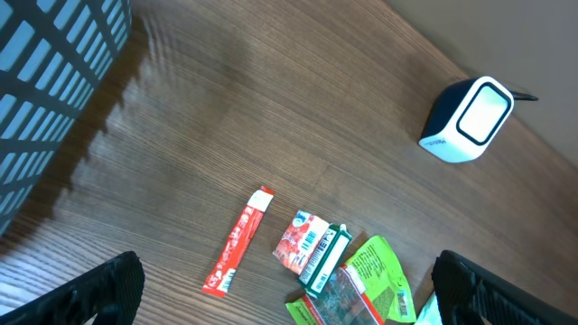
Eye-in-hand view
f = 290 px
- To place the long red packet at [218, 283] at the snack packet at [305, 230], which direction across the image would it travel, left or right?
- right
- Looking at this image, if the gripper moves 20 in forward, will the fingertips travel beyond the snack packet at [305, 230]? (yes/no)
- yes
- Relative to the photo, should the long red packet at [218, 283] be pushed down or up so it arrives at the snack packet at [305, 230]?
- up
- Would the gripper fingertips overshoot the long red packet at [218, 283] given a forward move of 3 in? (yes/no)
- no
